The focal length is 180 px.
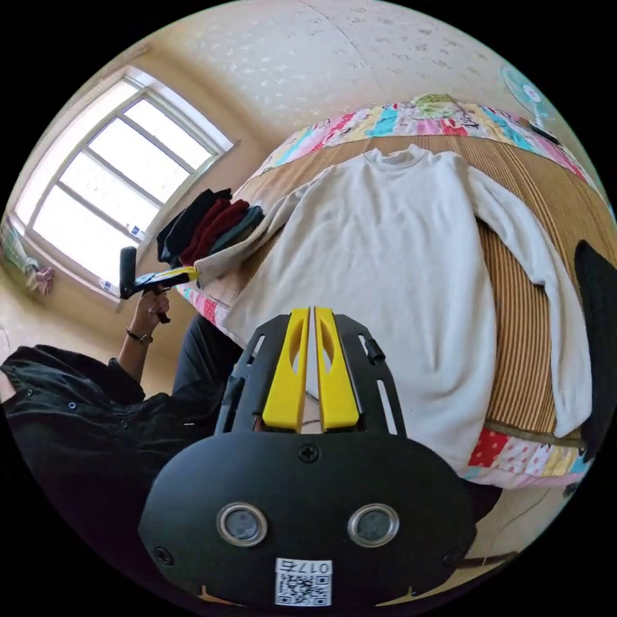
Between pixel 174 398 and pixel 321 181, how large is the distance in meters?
0.690

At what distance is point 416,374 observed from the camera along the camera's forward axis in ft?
0.611

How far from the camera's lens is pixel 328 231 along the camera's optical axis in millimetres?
365

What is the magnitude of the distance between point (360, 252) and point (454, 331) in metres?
0.199

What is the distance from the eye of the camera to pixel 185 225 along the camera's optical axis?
0.485 meters

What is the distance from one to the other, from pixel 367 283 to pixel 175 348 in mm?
1907

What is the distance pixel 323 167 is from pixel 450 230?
0.528 m

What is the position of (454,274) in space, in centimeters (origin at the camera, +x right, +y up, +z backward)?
(20.7, 5.6, -20.3)

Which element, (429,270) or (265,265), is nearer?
(429,270)

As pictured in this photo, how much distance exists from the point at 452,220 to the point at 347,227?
206 mm

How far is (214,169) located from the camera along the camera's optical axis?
1178 mm

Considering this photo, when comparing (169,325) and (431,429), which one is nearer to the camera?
(431,429)

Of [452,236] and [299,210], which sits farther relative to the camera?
[299,210]

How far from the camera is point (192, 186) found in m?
1.121

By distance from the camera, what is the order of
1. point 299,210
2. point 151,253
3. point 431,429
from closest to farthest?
point 431,429 → point 299,210 → point 151,253

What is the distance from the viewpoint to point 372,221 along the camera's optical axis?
0.317 meters

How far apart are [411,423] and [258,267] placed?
0.443 m

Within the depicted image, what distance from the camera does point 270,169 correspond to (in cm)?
87.5

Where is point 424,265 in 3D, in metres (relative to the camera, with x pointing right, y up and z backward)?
(0.174, 0.073, -0.232)

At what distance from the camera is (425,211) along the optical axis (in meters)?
0.262

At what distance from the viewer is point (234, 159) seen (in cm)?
123.8

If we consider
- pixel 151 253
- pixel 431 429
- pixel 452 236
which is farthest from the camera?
pixel 151 253

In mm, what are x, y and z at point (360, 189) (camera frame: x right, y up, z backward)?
(129, 309, -376)
